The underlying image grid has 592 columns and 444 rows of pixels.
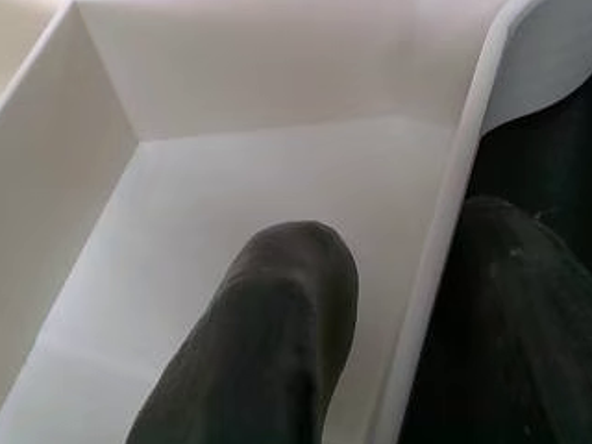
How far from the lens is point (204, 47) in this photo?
115 mm

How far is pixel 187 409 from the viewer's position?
62 millimetres

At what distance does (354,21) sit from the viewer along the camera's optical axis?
0.11 m

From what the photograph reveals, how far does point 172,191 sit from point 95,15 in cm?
3.2

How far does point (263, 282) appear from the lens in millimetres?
73

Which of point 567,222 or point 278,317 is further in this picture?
point 567,222

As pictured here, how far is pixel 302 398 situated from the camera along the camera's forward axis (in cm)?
6.3

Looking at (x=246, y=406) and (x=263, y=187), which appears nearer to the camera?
(x=246, y=406)

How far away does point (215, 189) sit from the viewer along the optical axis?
13.0 centimetres

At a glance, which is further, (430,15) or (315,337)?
(430,15)

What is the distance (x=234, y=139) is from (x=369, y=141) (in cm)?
2.4

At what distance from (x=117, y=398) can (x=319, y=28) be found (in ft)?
0.20

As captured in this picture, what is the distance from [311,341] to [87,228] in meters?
0.07

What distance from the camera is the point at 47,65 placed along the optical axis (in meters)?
0.12

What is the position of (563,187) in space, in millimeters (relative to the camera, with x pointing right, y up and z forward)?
(43, 5, 118)

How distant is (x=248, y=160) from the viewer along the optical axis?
0.432 ft

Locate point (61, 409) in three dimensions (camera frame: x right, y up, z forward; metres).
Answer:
(-0.034, -0.028, 0.113)

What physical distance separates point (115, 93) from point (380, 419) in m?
0.07

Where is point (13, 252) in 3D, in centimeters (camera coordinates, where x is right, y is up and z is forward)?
(-4.2, -0.4, 11.3)

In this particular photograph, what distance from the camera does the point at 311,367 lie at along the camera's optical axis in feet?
0.22

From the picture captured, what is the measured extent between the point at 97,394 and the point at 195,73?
0.05 metres
